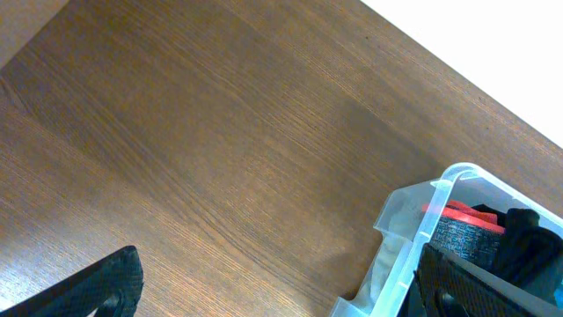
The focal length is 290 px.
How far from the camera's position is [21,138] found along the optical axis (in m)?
0.35

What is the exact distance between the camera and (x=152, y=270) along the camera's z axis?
351 mm

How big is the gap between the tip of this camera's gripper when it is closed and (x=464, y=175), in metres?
0.29

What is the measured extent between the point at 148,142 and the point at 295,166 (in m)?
0.20

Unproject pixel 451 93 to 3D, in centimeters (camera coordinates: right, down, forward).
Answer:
(26.5, -10.3, 44.6)

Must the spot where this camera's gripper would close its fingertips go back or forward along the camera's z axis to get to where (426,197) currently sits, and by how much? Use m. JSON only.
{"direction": "forward", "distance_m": 0.212}

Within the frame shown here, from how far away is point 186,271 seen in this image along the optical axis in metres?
0.36

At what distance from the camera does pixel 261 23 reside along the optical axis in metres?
0.42

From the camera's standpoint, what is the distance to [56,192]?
34.9 centimetres

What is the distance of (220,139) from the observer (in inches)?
15.20

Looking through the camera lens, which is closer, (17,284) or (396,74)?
(17,284)

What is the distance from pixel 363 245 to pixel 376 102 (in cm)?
20.7

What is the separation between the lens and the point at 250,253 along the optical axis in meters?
0.37

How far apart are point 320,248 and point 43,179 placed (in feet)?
1.19

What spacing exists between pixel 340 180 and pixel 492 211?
0.18 m

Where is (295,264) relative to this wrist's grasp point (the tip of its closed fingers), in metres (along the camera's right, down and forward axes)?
(0.017, 0.105, 0.280)

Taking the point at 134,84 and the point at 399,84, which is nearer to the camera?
the point at 134,84

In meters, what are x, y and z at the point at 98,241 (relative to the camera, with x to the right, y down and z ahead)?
(-0.226, 0.101, 0.348)

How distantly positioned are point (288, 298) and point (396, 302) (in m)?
0.15

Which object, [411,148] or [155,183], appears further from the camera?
[411,148]

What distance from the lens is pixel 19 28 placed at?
1.169 feet

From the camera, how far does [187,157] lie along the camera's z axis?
0.38m

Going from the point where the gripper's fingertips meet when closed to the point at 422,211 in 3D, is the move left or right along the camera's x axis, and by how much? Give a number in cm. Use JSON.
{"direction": "right", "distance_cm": 14.6}

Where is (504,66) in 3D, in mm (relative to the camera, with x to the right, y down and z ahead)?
(317, -133, 404)

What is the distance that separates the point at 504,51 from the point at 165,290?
54.4 cm
